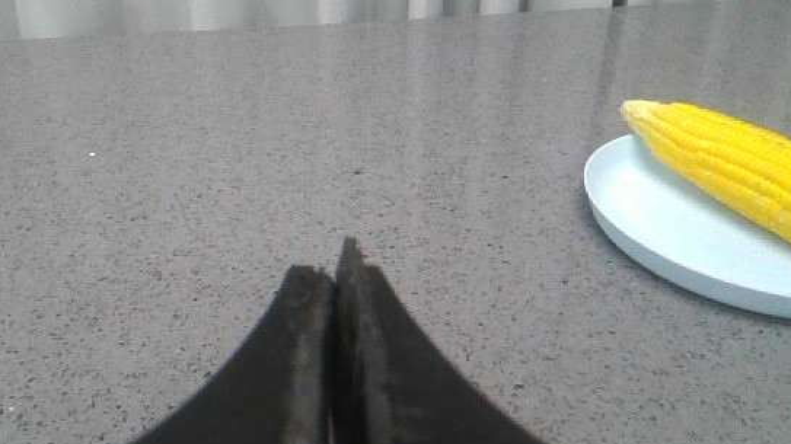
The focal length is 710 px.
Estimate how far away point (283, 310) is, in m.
0.102
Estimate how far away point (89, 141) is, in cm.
52.7
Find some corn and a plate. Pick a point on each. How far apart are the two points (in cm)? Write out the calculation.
Corn: pixel (732, 165), depth ≈ 40.6 cm
Plate: pixel (686, 238), depth ≈ 40.2 cm
Gap in the image plane ≈ 4.9 cm
Depth gap = 40.6 − 40.2 = 0.4 cm
Straight-line distance = √(gap in the image plane² + depth gap²) = √(4.9² + 0.4²) = 4.9 cm
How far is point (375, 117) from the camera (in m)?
0.562
